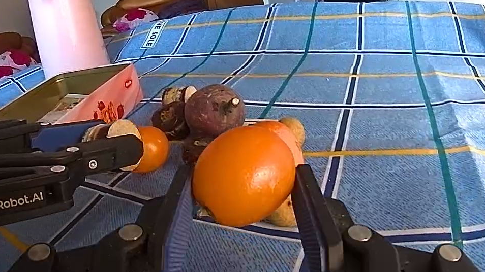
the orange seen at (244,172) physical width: 1.4 inches.
